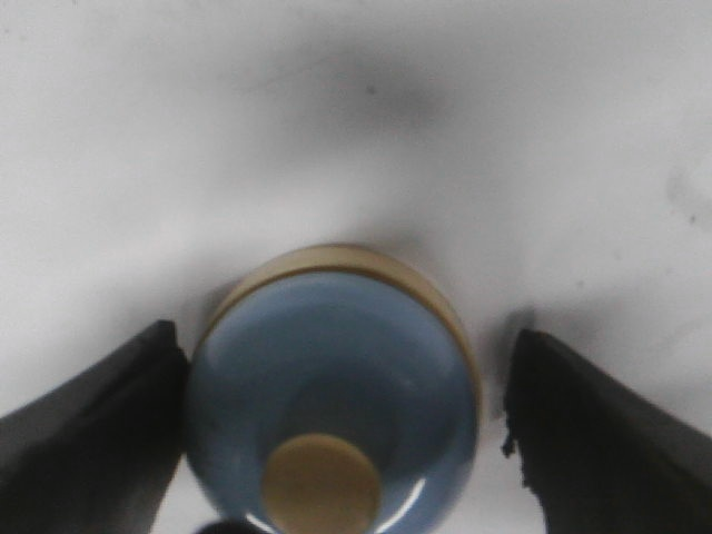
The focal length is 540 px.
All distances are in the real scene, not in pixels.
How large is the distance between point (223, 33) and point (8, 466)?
0.089 metres

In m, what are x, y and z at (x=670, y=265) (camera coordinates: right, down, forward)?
(0.069, 0.005, 0.122)

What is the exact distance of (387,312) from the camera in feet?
0.317

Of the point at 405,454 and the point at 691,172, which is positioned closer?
the point at 405,454

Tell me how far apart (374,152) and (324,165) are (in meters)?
0.011

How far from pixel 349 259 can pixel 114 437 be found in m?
0.052

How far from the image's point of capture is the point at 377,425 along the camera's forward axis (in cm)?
9.0

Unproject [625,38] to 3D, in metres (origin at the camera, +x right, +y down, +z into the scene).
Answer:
(0.056, -0.042, 0.114)

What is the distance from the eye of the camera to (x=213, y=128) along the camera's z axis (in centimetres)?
12.0

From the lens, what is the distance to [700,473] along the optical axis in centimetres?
6.6

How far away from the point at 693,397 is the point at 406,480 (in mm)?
78

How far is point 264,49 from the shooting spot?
0.117m

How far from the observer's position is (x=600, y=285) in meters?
0.123

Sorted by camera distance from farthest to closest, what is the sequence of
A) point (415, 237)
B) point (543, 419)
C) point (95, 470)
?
point (415, 237) → point (543, 419) → point (95, 470)

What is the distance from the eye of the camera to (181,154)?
121mm

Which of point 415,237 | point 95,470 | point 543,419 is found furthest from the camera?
point 415,237

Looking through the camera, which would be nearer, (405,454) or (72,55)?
(405,454)

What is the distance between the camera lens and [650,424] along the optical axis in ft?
0.250

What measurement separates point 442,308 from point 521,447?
0.105ft

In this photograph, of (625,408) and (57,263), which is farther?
(57,263)

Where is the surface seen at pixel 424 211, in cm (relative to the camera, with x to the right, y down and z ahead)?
(1.5, -0.7, 12.2)

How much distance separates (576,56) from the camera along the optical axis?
115 millimetres

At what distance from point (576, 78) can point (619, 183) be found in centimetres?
2.4
